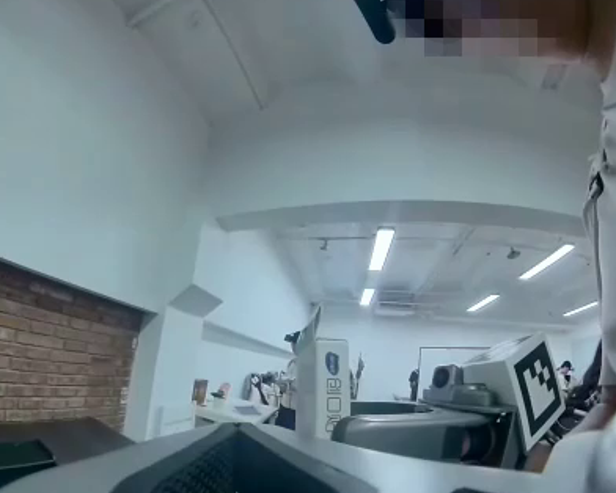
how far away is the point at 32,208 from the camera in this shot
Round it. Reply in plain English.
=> About 53 centimeters from the camera.
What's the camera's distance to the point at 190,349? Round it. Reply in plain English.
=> Looks like 135 centimeters.
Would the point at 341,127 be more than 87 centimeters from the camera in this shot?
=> yes
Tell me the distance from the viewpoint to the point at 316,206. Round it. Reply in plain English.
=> Around 149 centimeters.
